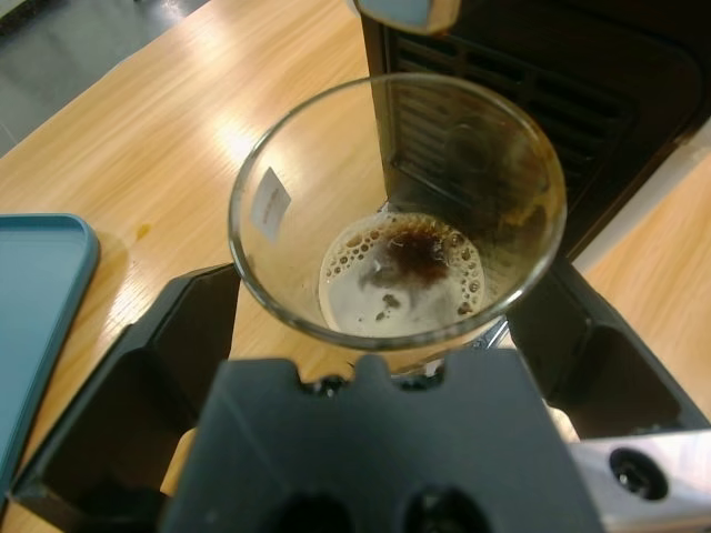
Q1. Could you estimate how far pixel 223,40 is from the camera in millimeters? Number only.
A1. 296

Q2. From the camera, how far is pixel 183,113 in millimeters? Number only.
A2. 264

Q3. I want to know how far pixel 633,375 is from the camera. (Unit: millimeters) Number only.
A3. 66

Q4. What's the camera depth reading for pixel 72,88 in millimeters? Number only.
A4. 1602

Q5. Which would the camera see as farther away: pixel 307,54 or pixel 226,205?
A5. pixel 307,54

Q6. Tell me the distance from the viewpoint to pixel 30,228. (Unit: millimeters) Number only.
A6. 233

